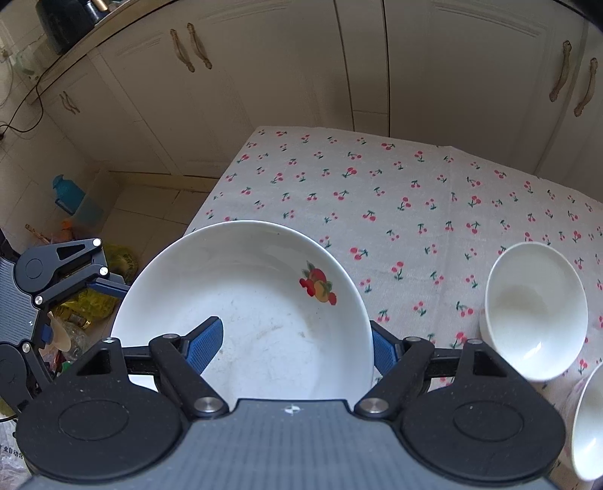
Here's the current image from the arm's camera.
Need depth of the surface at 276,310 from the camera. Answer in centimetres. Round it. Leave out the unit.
16
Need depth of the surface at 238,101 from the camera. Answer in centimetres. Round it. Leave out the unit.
65
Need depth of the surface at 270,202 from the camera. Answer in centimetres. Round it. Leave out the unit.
32
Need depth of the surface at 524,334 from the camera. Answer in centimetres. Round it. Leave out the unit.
18
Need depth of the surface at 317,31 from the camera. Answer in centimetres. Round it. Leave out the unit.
41
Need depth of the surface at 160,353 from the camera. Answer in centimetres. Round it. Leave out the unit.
8
